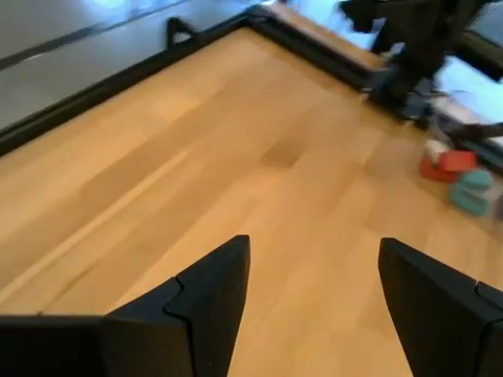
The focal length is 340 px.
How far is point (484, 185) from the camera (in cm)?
61.0
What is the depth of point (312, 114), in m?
0.63
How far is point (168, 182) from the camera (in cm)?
45.9
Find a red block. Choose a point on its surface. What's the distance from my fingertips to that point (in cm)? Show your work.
Where the fingertips would meet: pixel (313, 251), depth ~ 11.0 cm
Red block: pixel (457, 160), depth ~ 59.2 cm
Ahead = object depth - fingertip depth = 59.2 - 11.0 = 48.2 cm
Right of the fingertips ~ 29.8 cm
Down from the fingertips ~ -7.4 cm
Distance = sqrt(ahead**2 + right**2 + down**2) = sqrt(48.2**2 + 29.8**2 + (-7.4)**2) = 57.1 cm
